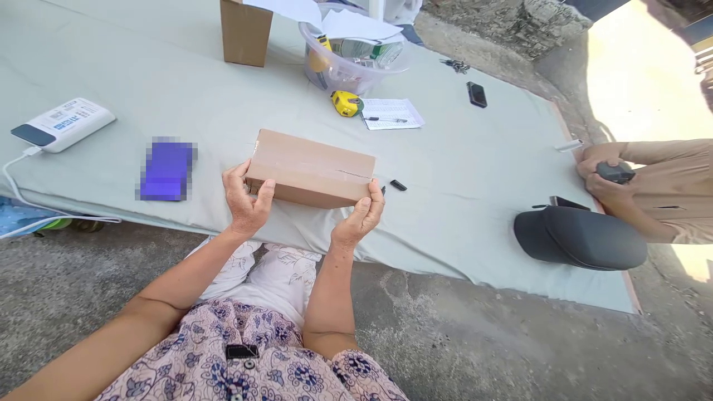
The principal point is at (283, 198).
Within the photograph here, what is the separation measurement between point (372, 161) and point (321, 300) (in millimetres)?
325

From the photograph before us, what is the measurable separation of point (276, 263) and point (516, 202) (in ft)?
2.875

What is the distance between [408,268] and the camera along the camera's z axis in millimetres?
432

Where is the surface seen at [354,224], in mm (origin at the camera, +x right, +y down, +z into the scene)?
(110, 54, 278)

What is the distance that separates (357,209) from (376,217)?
36mm

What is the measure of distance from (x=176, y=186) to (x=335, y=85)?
22.67 inches

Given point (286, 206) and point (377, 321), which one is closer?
point (286, 206)

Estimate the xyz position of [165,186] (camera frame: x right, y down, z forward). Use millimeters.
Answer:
(-244, -33, 369)

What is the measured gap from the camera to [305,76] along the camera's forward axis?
537 mm

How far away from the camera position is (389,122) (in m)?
0.556

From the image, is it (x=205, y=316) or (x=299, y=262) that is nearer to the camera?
(x=205, y=316)

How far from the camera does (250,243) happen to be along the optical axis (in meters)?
0.386

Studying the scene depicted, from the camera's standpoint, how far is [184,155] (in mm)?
364

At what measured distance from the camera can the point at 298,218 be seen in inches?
16.04

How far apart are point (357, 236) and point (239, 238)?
0.186 meters

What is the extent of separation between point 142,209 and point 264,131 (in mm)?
299

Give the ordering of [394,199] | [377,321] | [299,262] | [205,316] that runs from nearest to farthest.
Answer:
[205,316]
[299,262]
[394,199]
[377,321]

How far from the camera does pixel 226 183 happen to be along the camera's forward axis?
0.870 ft

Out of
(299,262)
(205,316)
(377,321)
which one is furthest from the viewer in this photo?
(377,321)

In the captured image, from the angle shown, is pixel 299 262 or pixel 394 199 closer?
pixel 299 262

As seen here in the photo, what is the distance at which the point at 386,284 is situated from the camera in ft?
3.004

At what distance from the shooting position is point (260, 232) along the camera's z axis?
0.389m

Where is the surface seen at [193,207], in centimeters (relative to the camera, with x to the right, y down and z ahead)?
(-18.1, 2.3, 36.0)
